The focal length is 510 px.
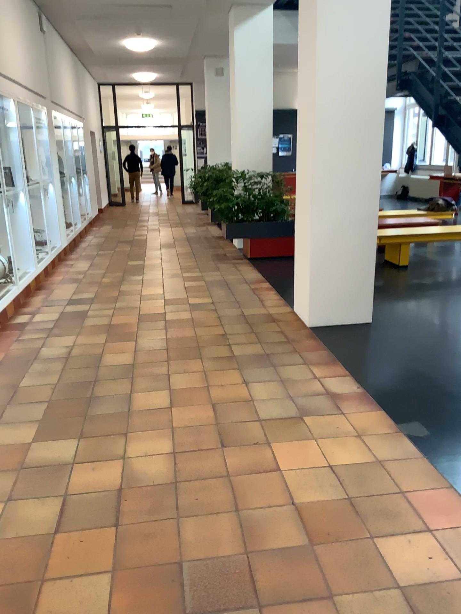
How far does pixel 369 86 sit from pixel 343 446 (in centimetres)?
283

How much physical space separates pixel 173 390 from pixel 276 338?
4.02ft

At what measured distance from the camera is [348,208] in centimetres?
427

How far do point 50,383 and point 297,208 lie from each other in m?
2.38

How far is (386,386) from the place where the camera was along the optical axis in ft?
11.0

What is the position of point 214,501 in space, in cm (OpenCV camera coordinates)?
(-7, 89, 226)

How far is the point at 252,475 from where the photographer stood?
2.44 m

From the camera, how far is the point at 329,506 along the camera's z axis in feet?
7.24

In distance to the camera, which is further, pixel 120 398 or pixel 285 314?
pixel 285 314

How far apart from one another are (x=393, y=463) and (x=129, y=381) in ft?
5.87

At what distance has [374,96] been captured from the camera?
4.04 m

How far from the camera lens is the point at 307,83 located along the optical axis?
3994 millimetres

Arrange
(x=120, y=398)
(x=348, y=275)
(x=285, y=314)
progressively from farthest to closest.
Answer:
1. (x=285, y=314)
2. (x=348, y=275)
3. (x=120, y=398)

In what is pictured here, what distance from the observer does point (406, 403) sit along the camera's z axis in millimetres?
3113

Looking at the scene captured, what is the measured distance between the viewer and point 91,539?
2.05 meters

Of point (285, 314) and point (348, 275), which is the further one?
point (285, 314)

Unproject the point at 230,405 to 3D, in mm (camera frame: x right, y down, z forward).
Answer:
(6, 644, 3121)

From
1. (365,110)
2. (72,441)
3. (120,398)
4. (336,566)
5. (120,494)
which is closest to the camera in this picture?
(336,566)

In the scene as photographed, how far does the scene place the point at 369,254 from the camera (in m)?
4.44

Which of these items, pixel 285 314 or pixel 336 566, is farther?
pixel 285 314

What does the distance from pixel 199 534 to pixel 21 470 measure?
40.2 inches

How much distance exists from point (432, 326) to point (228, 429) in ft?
7.75

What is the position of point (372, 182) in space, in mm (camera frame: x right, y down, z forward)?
(1195, -989, 4273)
